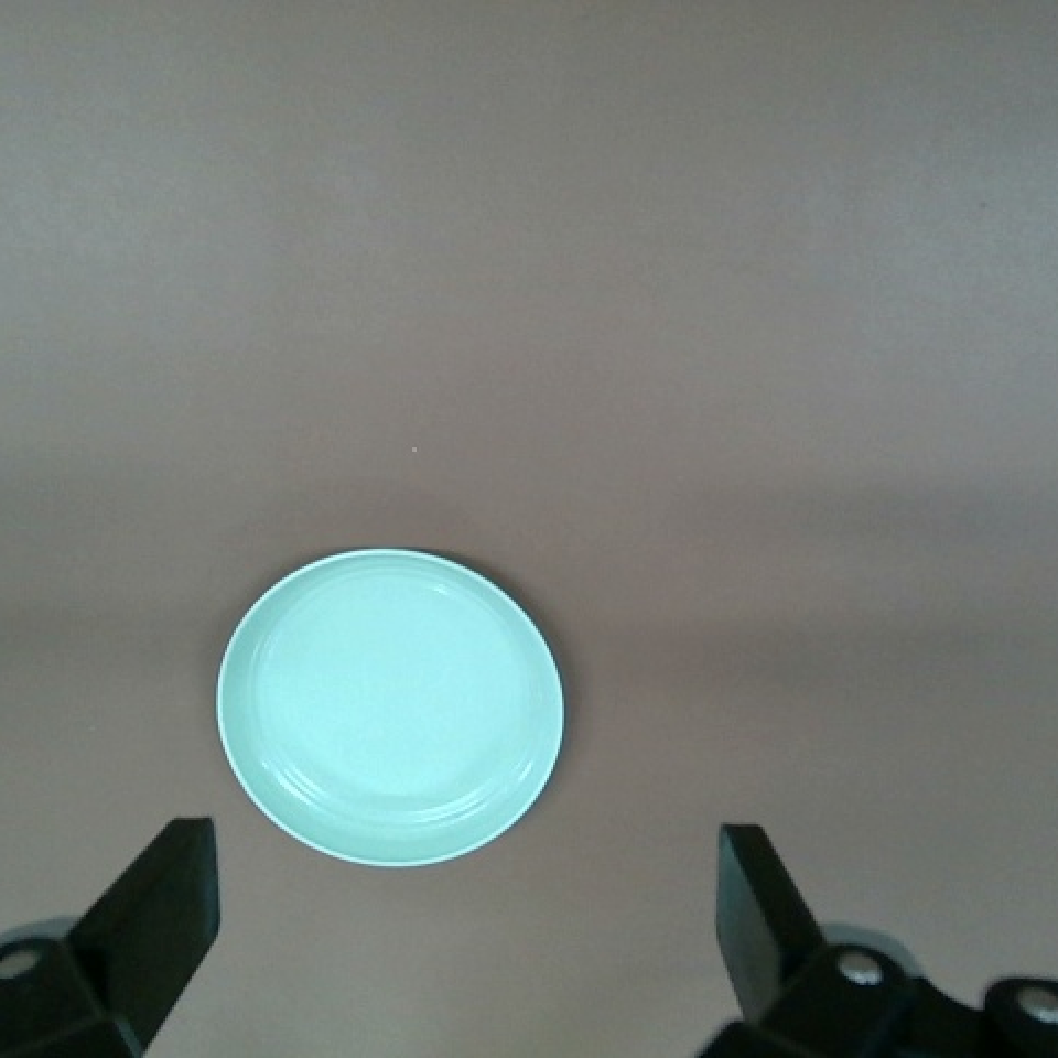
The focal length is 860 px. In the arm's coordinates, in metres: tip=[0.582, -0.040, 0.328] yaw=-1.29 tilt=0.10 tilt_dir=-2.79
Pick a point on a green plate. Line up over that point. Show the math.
Green plate: at (393, 706)
Spot straight below the gripper: (503, 515)
Offset right in the picture ≈ -0.067 m
Offset up in the picture ≈ -0.116 m
Picture right, in the arm's axes = (cos(yaw), sin(yaw)) = (cos(-1.29), sin(-1.29)) = (0.277, -0.961)
Picture up, in the arm's axes = (-sin(yaw), cos(yaw)) = (0.961, 0.277)
Move = offset right · picture right + offset up · picture up = -0.067 · (0.277, -0.961) + (-0.116) · (0.961, 0.277) = (-0.130, 0.032) m
New position = tip + move = (0.582, -0.040) + (-0.130, 0.032) = (0.452, -0.008) m
Distance to move = √((-0.130)² + 0.032²) = 0.134 m
Already lined up (within 0.02 m)? 0.134 ≥ 0.02, so no
